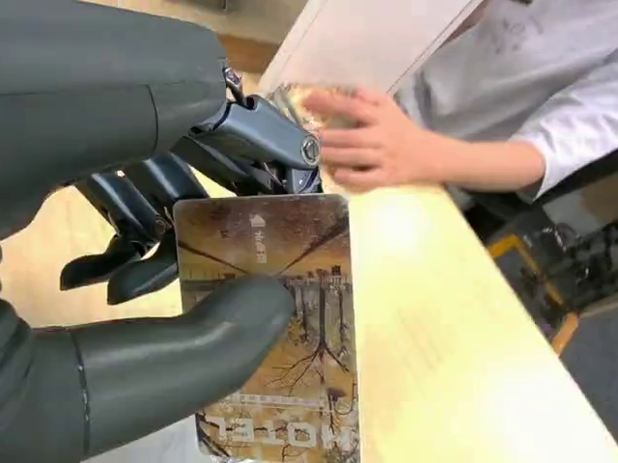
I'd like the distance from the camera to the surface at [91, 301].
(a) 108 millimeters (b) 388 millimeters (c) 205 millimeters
(c) 205 millimeters

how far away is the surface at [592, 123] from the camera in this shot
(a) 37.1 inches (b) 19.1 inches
(b) 19.1 inches

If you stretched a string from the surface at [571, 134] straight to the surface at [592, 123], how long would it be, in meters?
0.026 meters

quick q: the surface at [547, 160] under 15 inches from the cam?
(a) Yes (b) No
(b) No

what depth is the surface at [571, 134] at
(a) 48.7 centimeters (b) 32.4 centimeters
(a) 48.7 centimeters

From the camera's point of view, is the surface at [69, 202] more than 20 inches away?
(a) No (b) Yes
(a) No

